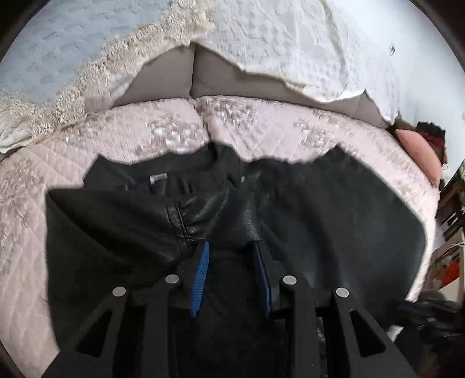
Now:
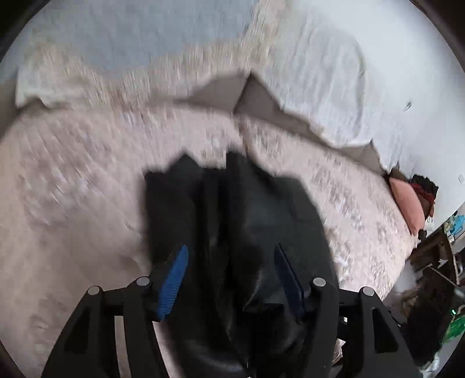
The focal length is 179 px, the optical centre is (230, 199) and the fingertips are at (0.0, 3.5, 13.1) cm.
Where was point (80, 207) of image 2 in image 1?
[16, 247]
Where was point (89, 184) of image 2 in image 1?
[23, 220]
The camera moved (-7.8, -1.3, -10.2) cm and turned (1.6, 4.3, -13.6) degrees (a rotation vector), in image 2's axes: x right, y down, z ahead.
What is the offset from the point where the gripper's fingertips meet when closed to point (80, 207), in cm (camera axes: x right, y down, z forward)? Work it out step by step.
Match in image 1: (16, 247)
Lens distortion: too large to triangulate
Depth: about 16.1 cm
Right of the camera: about -18.1 cm
Down from the camera: about 1.0 cm
Offset = (right, down, depth) - fingertips = (-18.1, 1.0, 16.1) - (0.0, 3.5, 13.1) = (-18.1, -2.5, 3.0) cm
Between the fingers? no
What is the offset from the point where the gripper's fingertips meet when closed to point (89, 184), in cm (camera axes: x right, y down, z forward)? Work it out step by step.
Match in image 1: (23, 220)
Lens distortion: too large to triangulate
Depth: about 18.4 cm
Right of the camera: about -18.7 cm
Down from the camera: about -2.0 cm
Offset = (right, down, depth) - fingertips = (-18.7, -2.0, 18.4) - (0.0, 3.5, 13.1) = (-18.7, -5.5, 5.3) cm
Between the fingers? no
